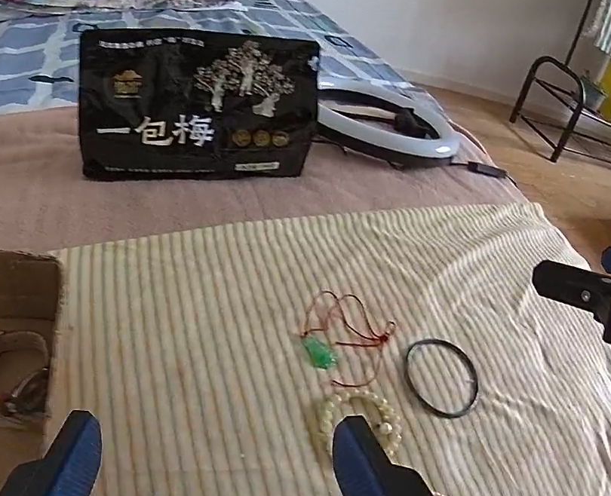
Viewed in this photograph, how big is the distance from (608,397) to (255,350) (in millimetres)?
362

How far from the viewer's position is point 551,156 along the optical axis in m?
1.763

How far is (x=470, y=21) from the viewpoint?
180.5 cm

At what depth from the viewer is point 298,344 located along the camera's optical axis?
0.335 m

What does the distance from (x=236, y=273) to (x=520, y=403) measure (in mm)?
263

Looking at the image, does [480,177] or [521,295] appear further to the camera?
[480,177]

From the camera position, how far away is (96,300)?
316mm

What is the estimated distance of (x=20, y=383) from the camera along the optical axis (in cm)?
22.1

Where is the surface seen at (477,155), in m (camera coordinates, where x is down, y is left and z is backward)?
(-0.150, -0.278, -0.700)

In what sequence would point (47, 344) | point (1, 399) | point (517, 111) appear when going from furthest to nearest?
1. point (517, 111)
2. point (47, 344)
3. point (1, 399)

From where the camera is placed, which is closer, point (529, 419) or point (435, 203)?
point (529, 419)

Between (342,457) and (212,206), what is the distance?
0.358m

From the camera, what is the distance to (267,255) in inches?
15.58

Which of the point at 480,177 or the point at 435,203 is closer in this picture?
the point at 435,203

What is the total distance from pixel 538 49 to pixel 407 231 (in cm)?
209.4

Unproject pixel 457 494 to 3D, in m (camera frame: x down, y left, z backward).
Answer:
(0.162, -0.112, -0.275)

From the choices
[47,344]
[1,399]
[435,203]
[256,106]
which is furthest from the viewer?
[435,203]

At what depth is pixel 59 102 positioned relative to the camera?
0.547 m

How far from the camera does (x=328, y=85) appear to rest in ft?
2.324

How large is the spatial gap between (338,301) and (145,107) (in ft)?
0.813

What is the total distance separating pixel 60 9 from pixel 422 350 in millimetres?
1065

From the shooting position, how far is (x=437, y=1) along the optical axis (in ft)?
5.603

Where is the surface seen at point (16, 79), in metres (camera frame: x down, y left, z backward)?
(-0.283, 0.433, -0.595)
